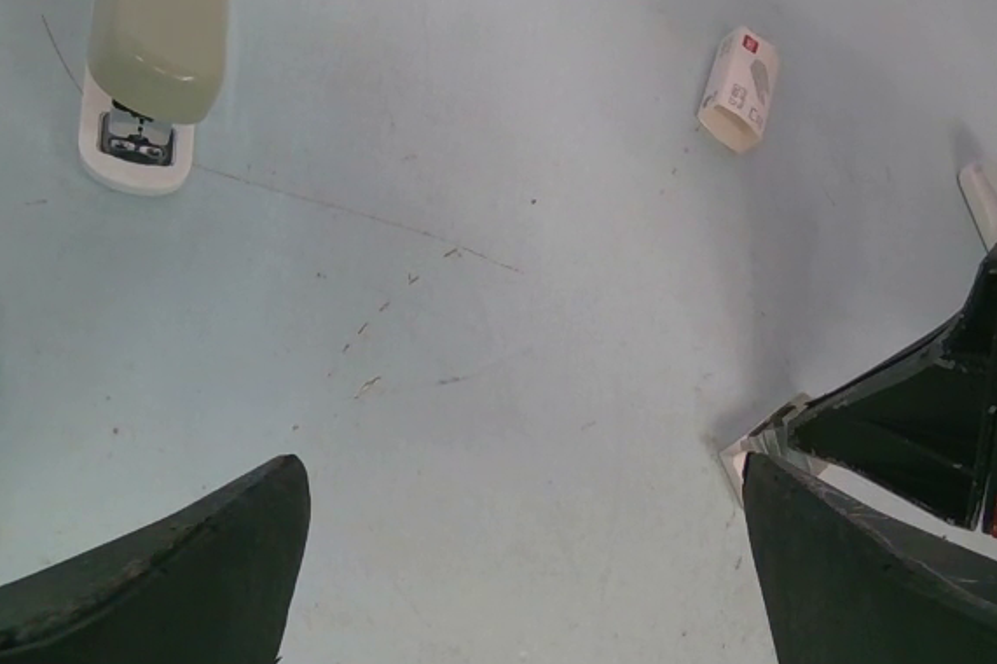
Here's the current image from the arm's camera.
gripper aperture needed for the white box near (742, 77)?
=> About 32 millimeters.
